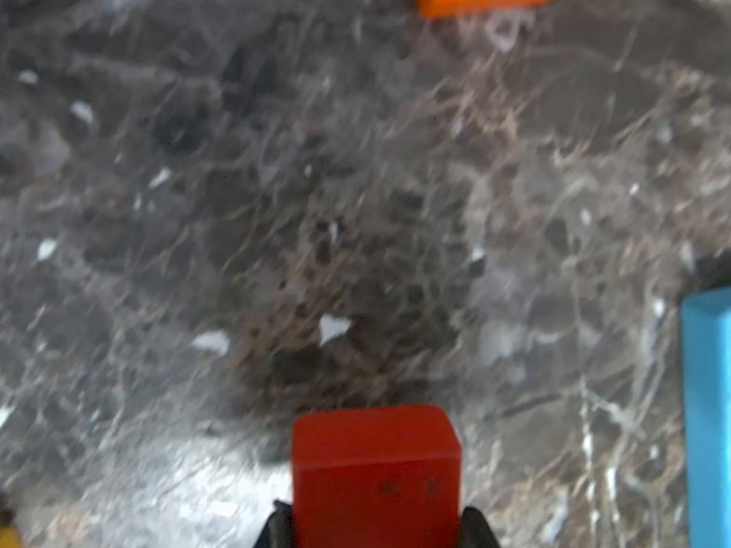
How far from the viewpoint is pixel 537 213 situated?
11.5 centimetres

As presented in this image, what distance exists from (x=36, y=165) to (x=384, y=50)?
79 mm

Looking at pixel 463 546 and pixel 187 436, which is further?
pixel 187 436

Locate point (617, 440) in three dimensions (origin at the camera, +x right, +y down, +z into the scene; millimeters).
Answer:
(66, 41, 128)

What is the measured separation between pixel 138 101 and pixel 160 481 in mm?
84

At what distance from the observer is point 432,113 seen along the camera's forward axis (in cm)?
10.9

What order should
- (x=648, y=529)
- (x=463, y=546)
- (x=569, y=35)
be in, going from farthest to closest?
(x=648, y=529)
(x=569, y=35)
(x=463, y=546)

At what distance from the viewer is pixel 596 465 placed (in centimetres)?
12.9

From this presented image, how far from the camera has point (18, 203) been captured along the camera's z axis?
0.341ft

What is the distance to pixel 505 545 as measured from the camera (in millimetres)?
131

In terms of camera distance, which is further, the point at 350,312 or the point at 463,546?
the point at 350,312

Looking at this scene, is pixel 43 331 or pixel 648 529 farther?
pixel 648 529

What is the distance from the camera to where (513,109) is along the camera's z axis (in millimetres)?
110

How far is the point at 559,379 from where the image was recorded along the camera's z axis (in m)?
0.124

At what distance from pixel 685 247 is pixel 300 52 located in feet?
0.340

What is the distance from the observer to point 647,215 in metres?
0.118

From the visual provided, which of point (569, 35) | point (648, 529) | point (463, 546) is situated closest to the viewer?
point (463, 546)

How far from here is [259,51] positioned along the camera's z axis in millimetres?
103

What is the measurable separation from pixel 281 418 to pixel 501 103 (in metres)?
0.087

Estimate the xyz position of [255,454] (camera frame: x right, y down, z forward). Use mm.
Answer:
(-27, 41, 120)

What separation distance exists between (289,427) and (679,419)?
103mm

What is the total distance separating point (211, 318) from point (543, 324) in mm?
81

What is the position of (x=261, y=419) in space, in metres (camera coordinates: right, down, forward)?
(-0.025, 0.033, 0.118)
